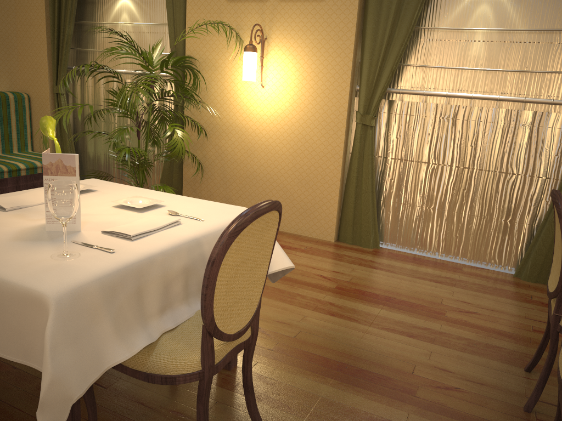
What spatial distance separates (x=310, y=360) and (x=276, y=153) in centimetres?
235

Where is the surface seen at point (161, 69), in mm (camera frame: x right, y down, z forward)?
(-979, -1149, 3973)

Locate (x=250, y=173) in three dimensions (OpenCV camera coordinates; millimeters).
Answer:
(-284, -346, 4540)

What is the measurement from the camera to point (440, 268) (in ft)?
12.6

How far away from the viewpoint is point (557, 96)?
3.55 metres

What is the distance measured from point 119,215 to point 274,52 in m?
2.71

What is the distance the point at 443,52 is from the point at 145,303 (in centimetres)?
324

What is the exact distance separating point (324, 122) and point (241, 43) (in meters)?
0.96

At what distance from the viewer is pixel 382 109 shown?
408 centimetres

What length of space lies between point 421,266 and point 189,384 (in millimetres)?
2304

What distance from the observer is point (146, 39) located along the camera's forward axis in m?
5.05

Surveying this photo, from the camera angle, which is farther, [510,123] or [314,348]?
[510,123]

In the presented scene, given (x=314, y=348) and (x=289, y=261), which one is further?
(x=314, y=348)

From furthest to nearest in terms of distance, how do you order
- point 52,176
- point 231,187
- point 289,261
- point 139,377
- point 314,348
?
point 231,187, point 314,348, point 289,261, point 52,176, point 139,377

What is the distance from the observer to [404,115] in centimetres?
401

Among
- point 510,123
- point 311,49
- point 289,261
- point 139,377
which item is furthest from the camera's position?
point 311,49

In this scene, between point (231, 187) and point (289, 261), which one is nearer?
point (289, 261)

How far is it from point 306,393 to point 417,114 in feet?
8.56

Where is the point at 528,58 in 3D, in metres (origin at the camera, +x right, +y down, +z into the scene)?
(1.82, -1.12, 3.58)

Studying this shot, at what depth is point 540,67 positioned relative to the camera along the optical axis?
3.56 meters

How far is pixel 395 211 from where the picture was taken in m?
4.19

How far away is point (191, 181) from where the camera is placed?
15.9 feet

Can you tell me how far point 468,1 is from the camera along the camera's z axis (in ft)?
12.1
